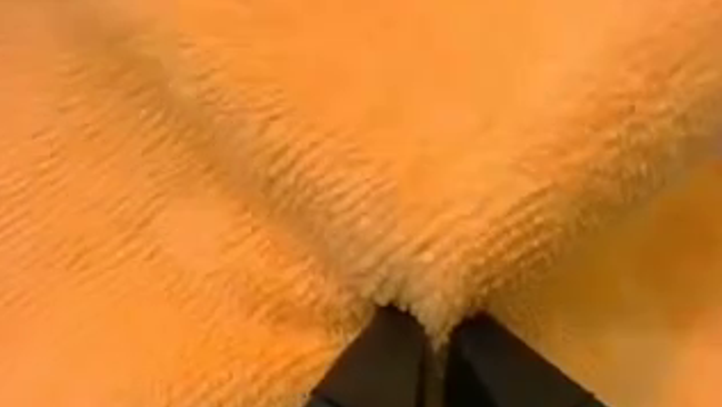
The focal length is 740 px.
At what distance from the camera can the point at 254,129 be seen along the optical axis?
0.119 meters

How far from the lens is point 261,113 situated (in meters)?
0.119

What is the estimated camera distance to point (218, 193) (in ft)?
0.411

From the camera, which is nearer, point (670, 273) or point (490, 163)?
point (490, 163)

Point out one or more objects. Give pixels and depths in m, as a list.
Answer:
- orange towel (384, 138): 0.115 m

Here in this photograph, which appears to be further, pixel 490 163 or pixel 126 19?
pixel 126 19

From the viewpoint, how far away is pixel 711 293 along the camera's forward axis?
149 millimetres

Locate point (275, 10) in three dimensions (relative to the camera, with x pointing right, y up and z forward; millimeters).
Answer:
(-15, 33, 128)

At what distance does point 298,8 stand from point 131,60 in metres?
0.031

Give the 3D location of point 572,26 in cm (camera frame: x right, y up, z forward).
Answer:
(3.4, 2.8, 11.9)

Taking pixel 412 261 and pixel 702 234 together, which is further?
pixel 702 234

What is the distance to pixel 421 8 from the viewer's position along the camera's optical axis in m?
0.127

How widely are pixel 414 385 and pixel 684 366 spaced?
9.0 cm

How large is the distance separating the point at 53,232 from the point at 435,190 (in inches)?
2.79

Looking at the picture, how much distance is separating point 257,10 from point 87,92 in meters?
0.035

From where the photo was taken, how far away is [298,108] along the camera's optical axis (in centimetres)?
11.9

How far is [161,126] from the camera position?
0.131m

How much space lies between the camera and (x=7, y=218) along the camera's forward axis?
5.28 inches
